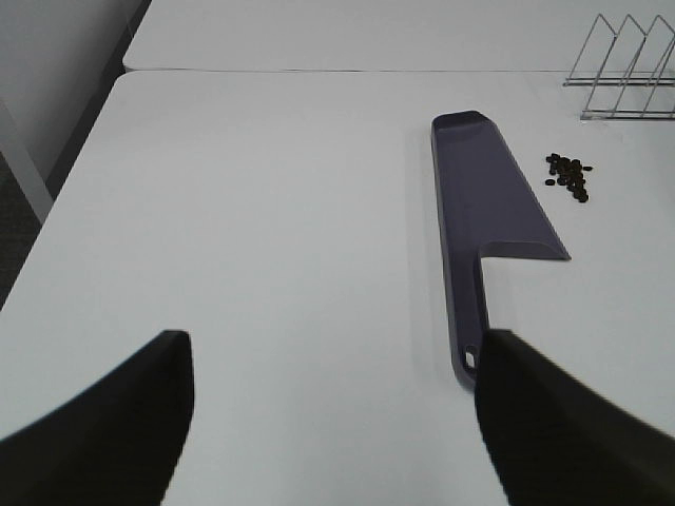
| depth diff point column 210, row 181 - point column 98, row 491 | 429 millimeters |
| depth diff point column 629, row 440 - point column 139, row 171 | -437 millimeters |
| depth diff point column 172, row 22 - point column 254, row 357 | 333 millimeters |
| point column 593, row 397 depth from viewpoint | 89 millimeters |
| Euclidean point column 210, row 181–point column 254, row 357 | 198 millimeters |
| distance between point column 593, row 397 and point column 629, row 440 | 14 millimeters |
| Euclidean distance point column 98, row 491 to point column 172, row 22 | 735 millimeters |
